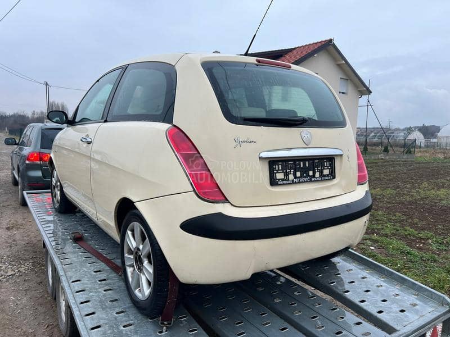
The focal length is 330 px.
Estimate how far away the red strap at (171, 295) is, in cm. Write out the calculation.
Opposite edges: (175, 276), (164, 327)
Real span ~ 30.6 cm
Span in the image = sqrt((175 - 164)**2 + (327 - 276)**2) = 52 px
Distance from the camera = focal length * real span / span in the image = 330 * 30.6 / 52 = 194.2 cm
